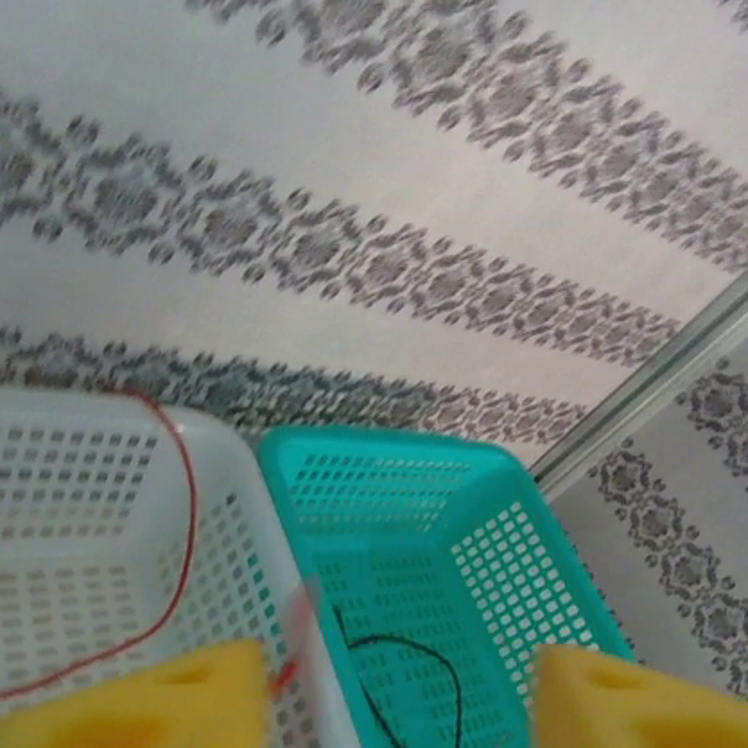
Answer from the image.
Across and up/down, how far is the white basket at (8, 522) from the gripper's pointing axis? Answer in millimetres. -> Left by 218 millimetres, then down by 152 millimetres
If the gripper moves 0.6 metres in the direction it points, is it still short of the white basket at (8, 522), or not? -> No
